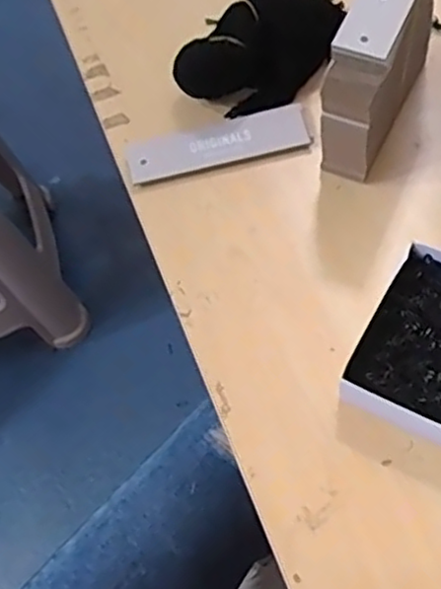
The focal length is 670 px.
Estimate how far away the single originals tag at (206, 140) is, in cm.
47.4
